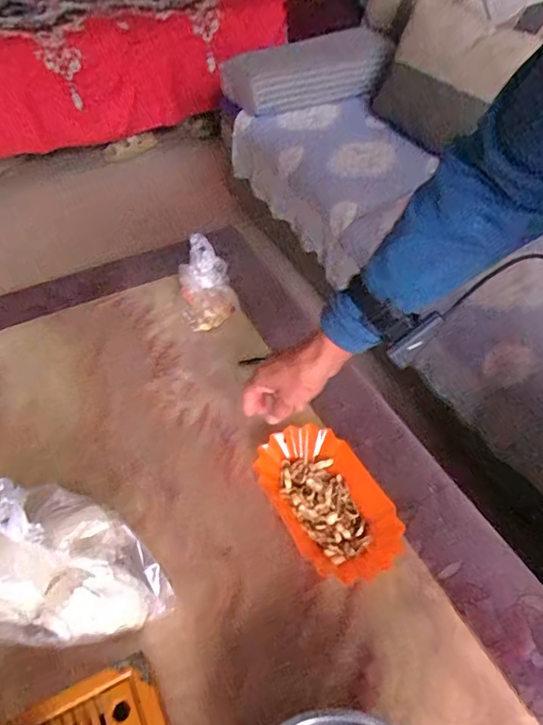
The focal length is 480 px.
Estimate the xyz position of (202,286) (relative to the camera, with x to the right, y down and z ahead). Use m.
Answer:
(-0.119, -0.126, 0.804)

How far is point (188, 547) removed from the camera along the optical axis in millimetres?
595

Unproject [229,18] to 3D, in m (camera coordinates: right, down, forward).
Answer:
(-0.161, -1.267, 1.827)

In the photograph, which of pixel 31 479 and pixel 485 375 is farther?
pixel 485 375

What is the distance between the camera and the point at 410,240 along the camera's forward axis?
476 mm

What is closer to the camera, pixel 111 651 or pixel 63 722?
pixel 63 722

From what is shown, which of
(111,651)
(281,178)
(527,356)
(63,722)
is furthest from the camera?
(281,178)

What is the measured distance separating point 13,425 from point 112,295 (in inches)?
11.98

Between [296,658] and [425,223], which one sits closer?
[425,223]

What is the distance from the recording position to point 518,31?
126.5 centimetres

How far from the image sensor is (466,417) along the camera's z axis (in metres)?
0.913

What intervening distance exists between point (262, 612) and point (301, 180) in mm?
1166

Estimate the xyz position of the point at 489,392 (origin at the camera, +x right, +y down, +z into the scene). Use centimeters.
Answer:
(39.9, 5.7, 90.4)

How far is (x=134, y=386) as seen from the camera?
2.477 feet

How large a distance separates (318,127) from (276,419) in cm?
110.5

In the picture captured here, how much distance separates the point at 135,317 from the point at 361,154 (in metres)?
0.795

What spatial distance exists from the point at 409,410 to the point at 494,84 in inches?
36.65

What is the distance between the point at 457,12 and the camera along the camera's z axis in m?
1.318

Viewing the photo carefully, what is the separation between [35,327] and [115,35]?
55.03 inches

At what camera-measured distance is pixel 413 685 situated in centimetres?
50.6

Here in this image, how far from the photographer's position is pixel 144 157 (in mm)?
2185

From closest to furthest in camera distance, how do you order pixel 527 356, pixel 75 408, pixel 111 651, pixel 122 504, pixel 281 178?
pixel 111 651, pixel 122 504, pixel 75 408, pixel 527 356, pixel 281 178

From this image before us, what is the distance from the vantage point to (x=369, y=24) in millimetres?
1517
